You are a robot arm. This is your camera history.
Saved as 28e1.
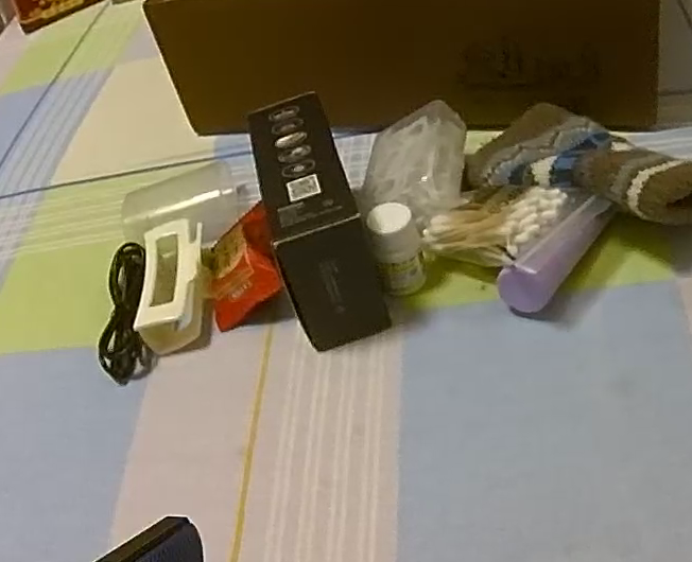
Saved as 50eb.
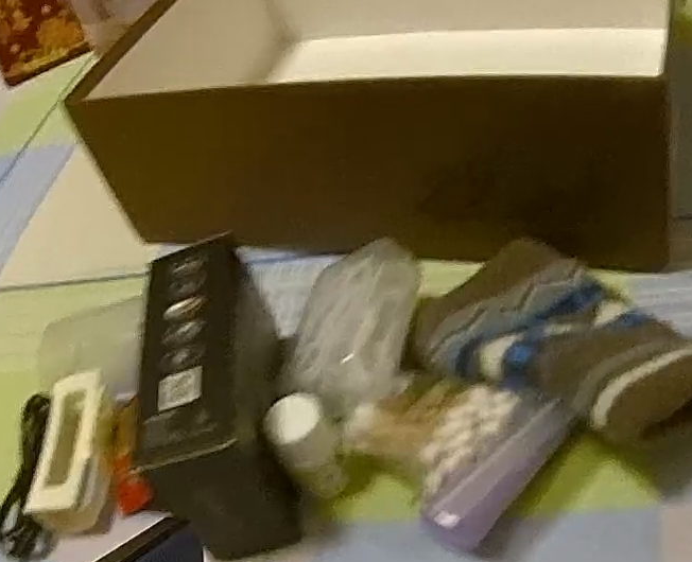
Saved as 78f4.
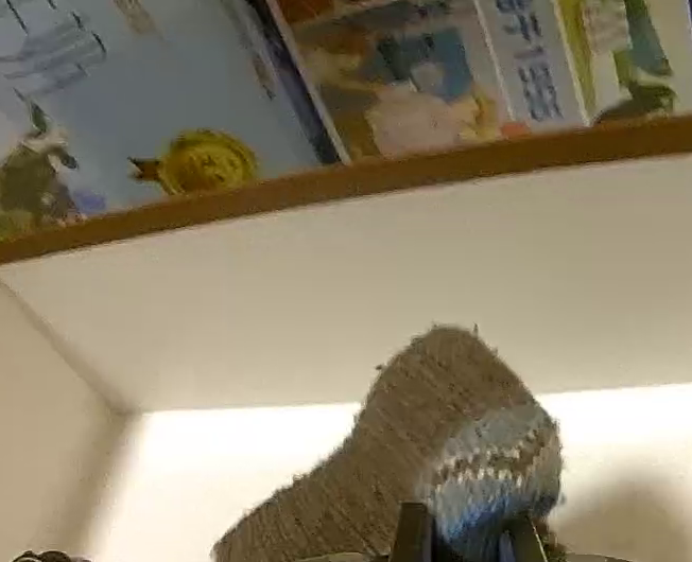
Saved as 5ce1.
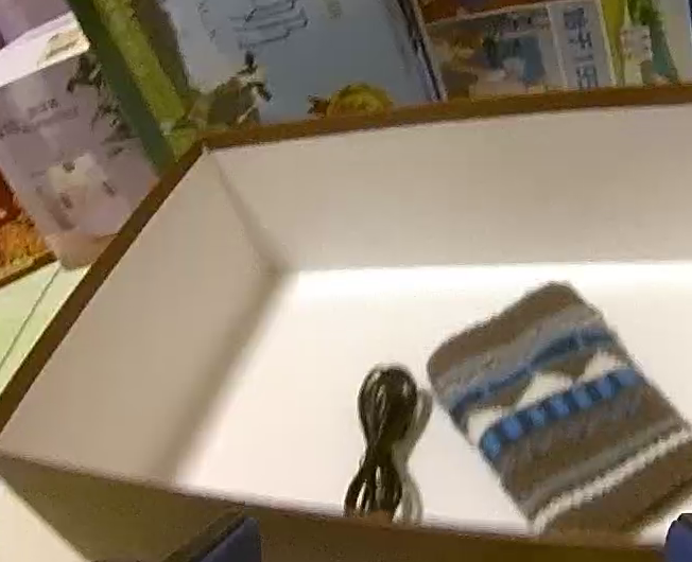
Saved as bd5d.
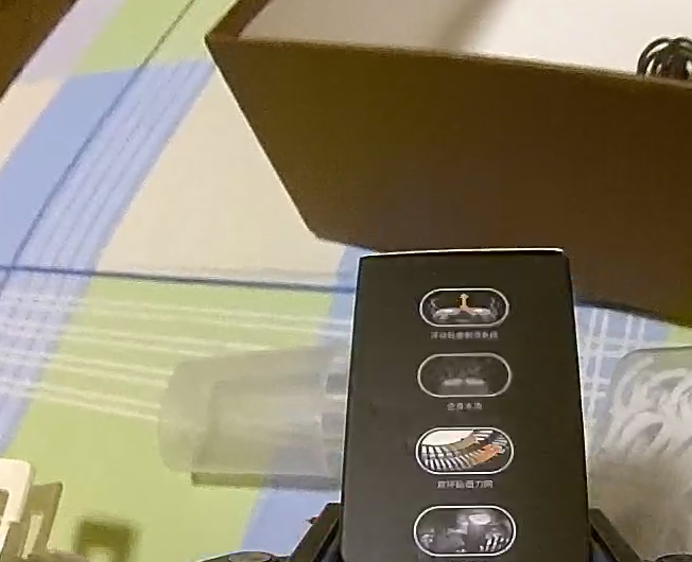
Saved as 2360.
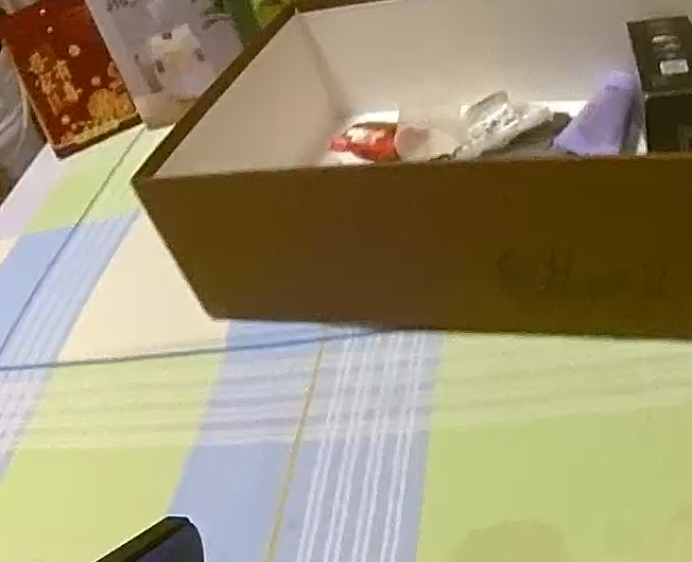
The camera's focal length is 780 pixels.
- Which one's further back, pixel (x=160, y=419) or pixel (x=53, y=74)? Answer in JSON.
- {"value": "pixel (x=53, y=74)"}
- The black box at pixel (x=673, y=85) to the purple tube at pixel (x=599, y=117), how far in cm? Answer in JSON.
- {"value_cm": 9.9}
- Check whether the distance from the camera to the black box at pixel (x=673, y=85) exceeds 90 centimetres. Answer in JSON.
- {"value": false}
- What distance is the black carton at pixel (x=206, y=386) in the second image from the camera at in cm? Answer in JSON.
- {"value_cm": 31.0}
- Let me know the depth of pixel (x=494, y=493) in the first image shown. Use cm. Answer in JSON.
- {"value_cm": 33.7}
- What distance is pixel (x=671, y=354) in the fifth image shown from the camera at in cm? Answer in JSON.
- {"value_cm": 24.3}
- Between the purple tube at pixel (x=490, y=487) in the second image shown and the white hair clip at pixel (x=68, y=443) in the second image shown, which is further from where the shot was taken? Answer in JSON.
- {"value": "white hair clip"}
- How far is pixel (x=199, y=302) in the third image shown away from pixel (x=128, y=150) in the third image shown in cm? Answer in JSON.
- {"value_cm": 10.0}
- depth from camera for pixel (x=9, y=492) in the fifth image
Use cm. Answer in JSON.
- {"value_cm": 26.3}
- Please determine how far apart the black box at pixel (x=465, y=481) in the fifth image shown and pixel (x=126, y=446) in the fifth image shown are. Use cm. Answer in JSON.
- {"value_cm": 24.8}
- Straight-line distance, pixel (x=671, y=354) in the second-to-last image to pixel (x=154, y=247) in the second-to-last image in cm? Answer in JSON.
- {"value_cm": 26.7}
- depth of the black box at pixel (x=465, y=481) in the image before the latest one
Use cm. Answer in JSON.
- {"value_cm": 11.9}
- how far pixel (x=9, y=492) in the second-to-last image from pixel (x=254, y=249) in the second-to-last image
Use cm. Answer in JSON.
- {"value_cm": 16.8}
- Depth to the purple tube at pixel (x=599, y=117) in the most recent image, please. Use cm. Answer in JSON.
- {"value_cm": 50.2}
